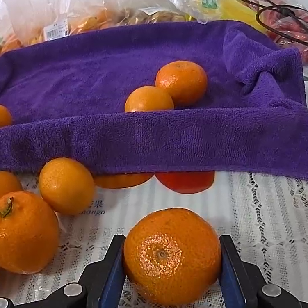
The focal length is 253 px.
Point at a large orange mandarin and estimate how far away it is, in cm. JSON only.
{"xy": [172, 256], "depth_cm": 9.2}
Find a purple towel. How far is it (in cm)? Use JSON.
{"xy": [127, 129], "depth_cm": 14.4}
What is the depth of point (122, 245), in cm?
10.5
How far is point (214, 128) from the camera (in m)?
0.141
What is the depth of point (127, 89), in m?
0.224
